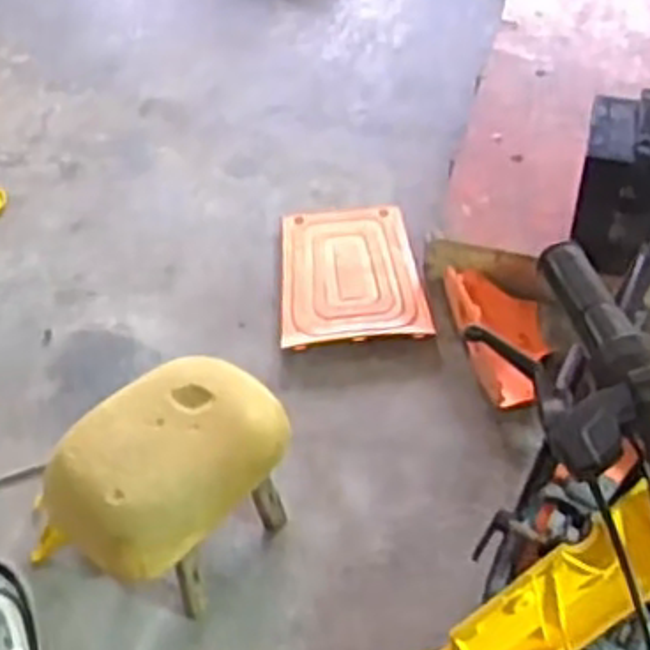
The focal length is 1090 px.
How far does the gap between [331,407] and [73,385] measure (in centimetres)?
46.5

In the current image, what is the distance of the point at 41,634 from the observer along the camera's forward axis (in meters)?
1.579

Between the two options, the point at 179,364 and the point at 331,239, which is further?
the point at 331,239

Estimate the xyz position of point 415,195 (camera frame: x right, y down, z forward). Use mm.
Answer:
(187, -269, 2234)

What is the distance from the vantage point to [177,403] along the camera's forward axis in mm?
1587

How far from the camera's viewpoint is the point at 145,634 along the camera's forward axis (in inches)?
65.67

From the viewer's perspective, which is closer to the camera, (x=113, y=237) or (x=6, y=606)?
(x=6, y=606)

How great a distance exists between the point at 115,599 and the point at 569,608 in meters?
1.084

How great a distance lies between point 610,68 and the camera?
7.837 ft

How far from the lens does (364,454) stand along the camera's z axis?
186.4cm

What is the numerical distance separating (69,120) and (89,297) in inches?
20.15

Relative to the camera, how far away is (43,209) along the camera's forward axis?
2240mm

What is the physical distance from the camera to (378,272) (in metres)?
2.079

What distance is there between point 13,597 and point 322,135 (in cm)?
116.6

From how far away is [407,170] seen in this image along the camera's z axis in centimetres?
225.5

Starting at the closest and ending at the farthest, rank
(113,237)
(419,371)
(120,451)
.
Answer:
(120,451), (419,371), (113,237)

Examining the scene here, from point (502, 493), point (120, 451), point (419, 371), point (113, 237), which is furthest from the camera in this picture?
point (113, 237)

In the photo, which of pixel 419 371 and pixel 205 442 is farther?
pixel 419 371

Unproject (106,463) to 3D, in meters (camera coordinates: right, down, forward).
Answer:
(-0.295, 0.185, 1.497)

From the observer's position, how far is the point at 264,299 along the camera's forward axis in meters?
2.073

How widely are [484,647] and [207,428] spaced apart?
0.862m

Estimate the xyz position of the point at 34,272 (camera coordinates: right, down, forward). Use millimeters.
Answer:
(-566, -104, 2135)

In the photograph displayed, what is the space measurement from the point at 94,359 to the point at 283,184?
1.758 ft
